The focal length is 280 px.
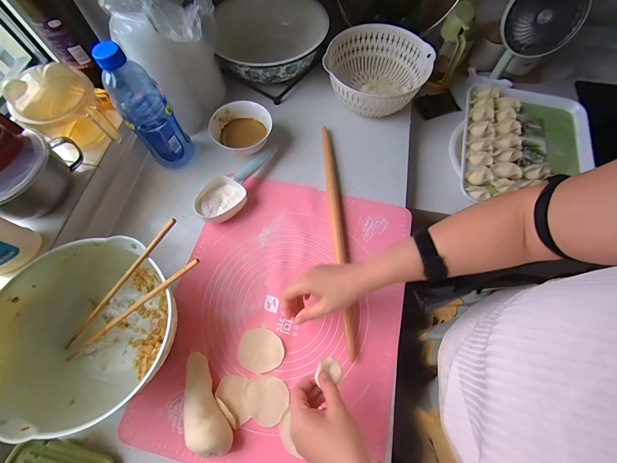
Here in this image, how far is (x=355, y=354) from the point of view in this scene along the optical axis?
0.467 meters

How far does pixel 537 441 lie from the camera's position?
0.177m

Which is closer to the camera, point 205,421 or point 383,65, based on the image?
point 205,421

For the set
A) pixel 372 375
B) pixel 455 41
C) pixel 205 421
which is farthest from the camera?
pixel 455 41

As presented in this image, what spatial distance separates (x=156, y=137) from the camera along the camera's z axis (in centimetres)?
54.0

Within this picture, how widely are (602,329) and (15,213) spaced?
27.54 inches

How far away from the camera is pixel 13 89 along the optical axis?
1.437ft

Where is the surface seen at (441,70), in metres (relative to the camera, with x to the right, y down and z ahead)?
(0.369, -0.448, 0.790)

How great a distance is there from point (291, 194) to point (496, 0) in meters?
0.724

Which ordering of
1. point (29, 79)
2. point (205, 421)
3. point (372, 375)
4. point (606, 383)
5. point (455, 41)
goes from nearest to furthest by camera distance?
point (606, 383), point (205, 421), point (372, 375), point (29, 79), point (455, 41)

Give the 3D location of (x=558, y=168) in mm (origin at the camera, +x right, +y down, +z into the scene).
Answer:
(564, -143, 643)

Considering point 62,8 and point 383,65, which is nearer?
point 62,8

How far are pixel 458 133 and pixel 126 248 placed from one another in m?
0.708

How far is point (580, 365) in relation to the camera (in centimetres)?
16.9

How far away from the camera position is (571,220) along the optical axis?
0.831 ft

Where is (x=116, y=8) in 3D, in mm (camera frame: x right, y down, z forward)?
(-317, -370, 472)

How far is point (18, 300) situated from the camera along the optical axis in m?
0.423

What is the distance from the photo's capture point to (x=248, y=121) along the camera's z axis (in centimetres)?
63.5

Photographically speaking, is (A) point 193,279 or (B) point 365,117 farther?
(B) point 365,117

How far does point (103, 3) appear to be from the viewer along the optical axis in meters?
0.464

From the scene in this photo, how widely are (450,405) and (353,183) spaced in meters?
0.413

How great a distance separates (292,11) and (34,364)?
86.9 cm

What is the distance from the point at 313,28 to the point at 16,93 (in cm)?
61.9
